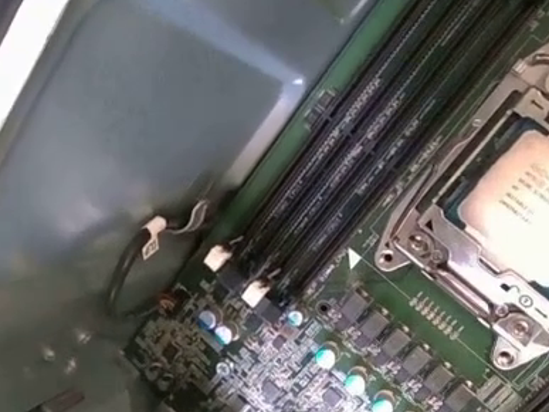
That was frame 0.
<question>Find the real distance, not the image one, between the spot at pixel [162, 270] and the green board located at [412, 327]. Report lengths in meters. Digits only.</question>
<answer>0.100</answer>
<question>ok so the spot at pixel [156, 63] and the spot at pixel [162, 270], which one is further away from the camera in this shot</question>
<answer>spot at pixel [162, 270]</answer>
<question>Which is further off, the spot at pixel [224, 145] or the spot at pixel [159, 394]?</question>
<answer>spot at pixel [159, 394]</answer>
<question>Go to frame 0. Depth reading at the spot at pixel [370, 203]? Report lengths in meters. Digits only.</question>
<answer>0.211</answer>
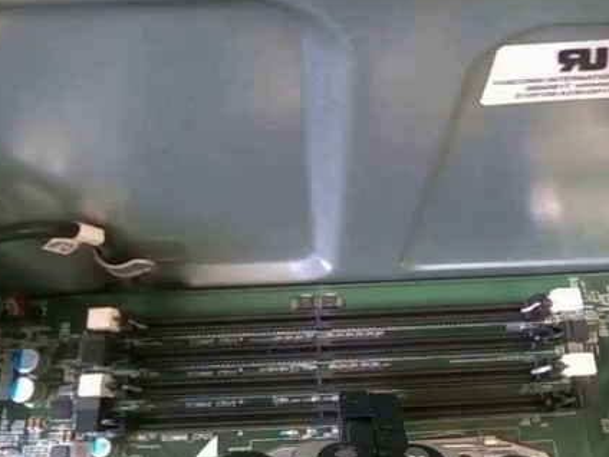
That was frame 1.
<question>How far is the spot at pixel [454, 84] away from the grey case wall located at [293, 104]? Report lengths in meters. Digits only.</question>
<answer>0.030</answer>
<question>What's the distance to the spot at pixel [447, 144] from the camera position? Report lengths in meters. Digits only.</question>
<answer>0.116</answer>
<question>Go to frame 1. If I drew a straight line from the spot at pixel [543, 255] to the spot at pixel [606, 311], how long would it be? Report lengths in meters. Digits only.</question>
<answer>0.033</answer>
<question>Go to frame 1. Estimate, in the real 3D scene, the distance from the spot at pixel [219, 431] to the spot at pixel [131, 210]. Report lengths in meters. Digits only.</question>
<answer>0.078</answer>
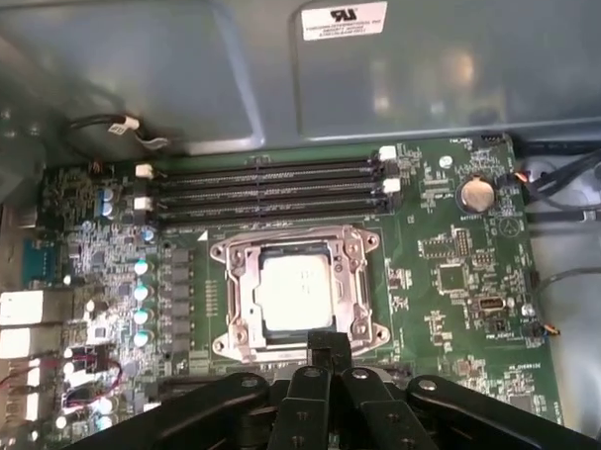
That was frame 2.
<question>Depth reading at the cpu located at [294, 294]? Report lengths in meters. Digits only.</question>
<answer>0.226</answer>
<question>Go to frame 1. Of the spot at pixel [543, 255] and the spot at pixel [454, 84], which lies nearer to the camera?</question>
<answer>spot at pixel [454, 84]</answer>
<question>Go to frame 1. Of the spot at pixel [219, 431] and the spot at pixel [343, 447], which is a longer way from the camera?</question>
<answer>spot at pixel [219, 431]</answer>
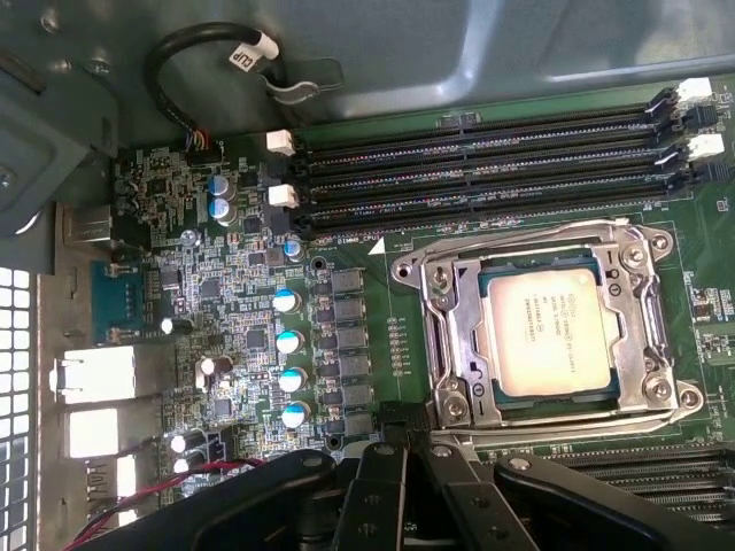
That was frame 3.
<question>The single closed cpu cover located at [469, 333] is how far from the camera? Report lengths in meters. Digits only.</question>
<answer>0.160</answer>
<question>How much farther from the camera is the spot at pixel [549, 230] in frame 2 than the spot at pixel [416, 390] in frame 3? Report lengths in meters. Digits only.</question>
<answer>0.088</answer>
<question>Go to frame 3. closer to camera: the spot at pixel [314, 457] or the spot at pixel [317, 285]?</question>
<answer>spot at pixel [314, 457]</answer>
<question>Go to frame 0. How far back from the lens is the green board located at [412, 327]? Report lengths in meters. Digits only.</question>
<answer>0.212</answer>
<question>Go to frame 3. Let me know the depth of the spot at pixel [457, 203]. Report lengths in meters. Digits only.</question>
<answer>0.171</answer>
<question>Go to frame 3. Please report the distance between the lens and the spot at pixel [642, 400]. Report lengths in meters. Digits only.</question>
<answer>0.154</answer>
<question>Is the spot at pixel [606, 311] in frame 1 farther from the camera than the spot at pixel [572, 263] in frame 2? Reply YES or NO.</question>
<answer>NO.</answer>
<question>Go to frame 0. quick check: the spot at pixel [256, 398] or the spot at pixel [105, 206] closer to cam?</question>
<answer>spot at pixel [105, 206]</answer>
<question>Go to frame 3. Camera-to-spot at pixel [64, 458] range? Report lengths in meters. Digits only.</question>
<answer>0.144</answer>
